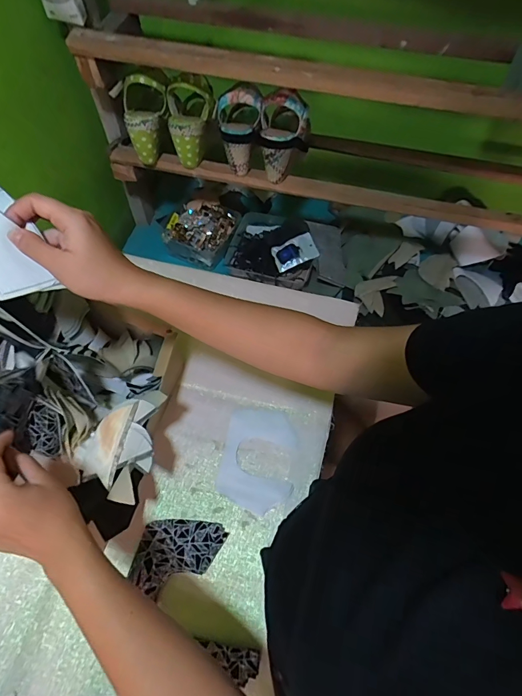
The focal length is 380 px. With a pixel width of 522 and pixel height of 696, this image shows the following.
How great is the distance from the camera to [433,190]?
3.405ft

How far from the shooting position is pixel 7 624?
484 mm

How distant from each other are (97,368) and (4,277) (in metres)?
0.284

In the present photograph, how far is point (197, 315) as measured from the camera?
1.218ft

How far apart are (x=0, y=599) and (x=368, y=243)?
37.39 inches

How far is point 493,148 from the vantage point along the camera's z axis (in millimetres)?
913

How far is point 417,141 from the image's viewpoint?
883 mm

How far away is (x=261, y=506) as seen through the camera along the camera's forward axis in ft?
1.854

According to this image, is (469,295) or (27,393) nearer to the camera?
(27,393)

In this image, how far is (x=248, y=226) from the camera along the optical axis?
959 mm

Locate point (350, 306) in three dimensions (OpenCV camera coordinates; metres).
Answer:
(0.172, -0.081, 0.734)

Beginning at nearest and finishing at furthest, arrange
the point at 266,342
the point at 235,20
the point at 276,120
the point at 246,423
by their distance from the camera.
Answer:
the point at 266,342, the point at 246,423, the point at 235,20, the point at 276,120

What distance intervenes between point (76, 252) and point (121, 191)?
700 millimetres

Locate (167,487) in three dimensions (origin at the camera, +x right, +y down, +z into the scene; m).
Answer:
(-0.141, 0.209, 0.573)

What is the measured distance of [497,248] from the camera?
3.169 ft

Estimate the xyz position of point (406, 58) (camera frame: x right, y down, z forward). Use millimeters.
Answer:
(267, -531, 700)

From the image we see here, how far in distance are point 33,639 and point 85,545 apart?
0.895 feet

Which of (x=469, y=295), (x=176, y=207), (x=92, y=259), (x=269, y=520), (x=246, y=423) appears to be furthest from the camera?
(x=176, y=207)

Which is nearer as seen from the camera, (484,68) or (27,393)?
(27,393)

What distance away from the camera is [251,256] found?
89.7cm

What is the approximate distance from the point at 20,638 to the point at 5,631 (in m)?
0.022

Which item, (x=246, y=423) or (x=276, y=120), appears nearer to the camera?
(x=246, y=423)

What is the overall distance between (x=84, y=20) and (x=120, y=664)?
86.3cm
